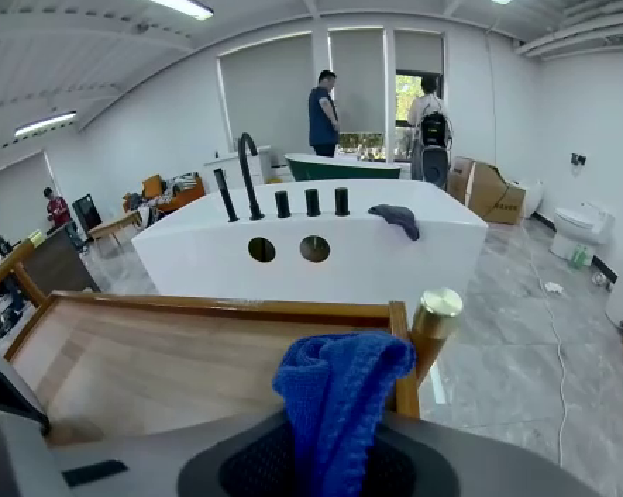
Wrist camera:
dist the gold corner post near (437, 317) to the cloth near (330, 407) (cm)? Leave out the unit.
7.3

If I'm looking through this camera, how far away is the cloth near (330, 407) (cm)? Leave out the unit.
6.5

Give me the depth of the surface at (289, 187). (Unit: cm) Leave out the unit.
125.6

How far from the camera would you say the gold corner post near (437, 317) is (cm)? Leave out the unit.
9.8

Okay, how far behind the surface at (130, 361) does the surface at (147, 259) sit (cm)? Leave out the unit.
80.2

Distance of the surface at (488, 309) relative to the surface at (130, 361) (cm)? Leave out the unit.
150.2

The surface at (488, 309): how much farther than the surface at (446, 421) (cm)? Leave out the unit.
47.6

